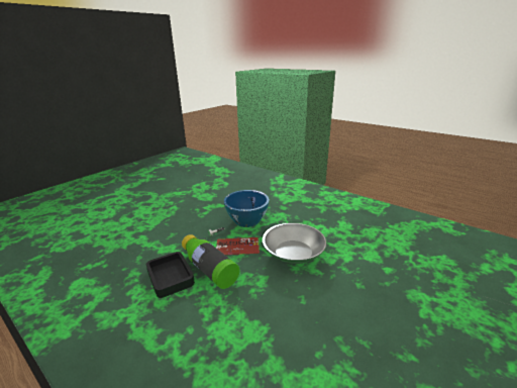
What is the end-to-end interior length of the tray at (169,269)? approximately 75 mm
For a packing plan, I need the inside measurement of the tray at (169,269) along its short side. approximately 54 mm
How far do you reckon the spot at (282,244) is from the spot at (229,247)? approximately 106 mm
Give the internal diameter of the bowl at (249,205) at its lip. approximately 93 mm
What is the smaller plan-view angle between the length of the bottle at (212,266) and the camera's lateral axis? approximately 49 degrees
